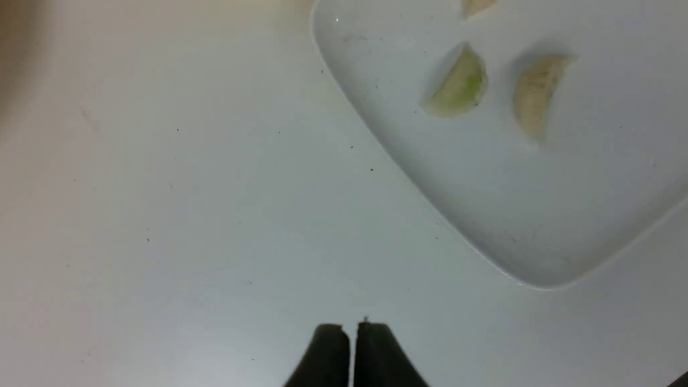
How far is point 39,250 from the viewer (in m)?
0.362

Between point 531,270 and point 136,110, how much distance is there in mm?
258

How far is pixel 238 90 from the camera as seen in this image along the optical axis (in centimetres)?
37.8

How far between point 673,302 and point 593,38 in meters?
0.167

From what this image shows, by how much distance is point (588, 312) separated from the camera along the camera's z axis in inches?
14.02

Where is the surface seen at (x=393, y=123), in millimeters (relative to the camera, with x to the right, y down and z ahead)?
(30, -43, 369)

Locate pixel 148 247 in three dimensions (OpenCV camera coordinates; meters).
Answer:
(-0.118, 0.033, 0.362)

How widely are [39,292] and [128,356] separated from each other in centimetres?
6.6

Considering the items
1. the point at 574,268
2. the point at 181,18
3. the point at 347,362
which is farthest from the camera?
the point at 181,18

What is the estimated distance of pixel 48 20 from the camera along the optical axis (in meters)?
0.385

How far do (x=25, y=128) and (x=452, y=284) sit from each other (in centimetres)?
27.8

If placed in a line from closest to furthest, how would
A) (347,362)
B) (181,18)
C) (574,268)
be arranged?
(347,362), (574,268), (181,18)

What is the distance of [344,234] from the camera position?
1.190 ft

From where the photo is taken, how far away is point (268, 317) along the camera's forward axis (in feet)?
1.164

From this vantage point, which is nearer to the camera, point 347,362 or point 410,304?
point 347,362

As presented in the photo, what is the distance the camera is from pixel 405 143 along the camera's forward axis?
0.367 meters

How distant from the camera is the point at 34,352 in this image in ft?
1.154

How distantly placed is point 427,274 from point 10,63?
11.41 inches

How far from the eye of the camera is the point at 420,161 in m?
0.365

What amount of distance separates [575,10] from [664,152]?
0.103 meters

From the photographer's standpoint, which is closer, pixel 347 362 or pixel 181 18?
pixel 347 362

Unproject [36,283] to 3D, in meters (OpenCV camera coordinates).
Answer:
(-0.184, 0.054, 0.358)
